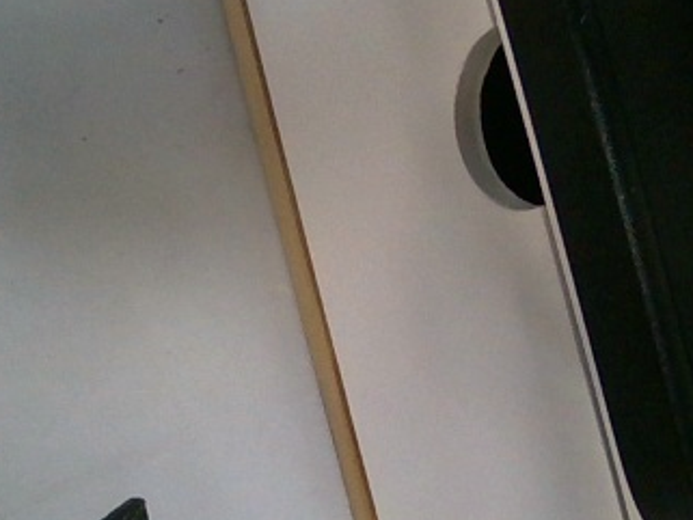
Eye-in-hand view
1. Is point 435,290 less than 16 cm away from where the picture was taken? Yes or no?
No.
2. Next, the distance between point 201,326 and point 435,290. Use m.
0.080
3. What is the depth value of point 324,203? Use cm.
25.1
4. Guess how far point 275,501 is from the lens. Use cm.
25.5
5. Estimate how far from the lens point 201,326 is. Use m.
0.258
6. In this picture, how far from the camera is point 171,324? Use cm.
25.4
